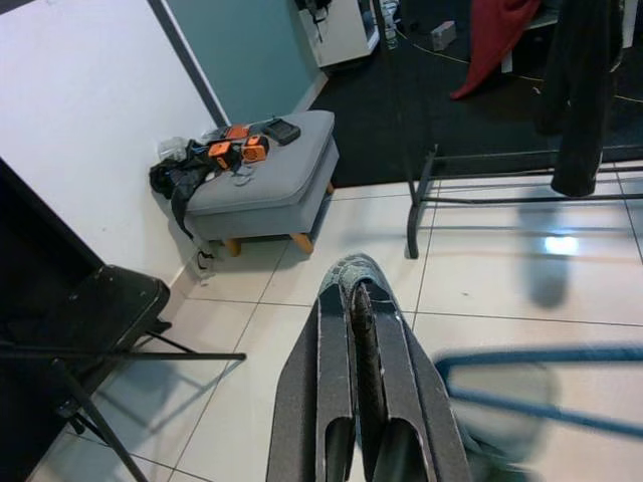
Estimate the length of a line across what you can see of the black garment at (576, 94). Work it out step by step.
Real size ≈ 14.3 cm
Endpoints: (543, 88), (610, 101)
Apparent size = √((610 - 543)² + (101 - 88)²) = 68 px
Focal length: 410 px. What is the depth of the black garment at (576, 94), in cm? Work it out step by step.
Depth = focal length × real size / apparent size = 410 × 14.3 / 68 = 86.2 cm
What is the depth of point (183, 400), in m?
1.147
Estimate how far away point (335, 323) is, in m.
0.080
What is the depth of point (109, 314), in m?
0.969
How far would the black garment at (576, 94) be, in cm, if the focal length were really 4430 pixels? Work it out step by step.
Depth = focal length × real size / apparent size = 4430 × 14.3 / 68 = 931.6 cm
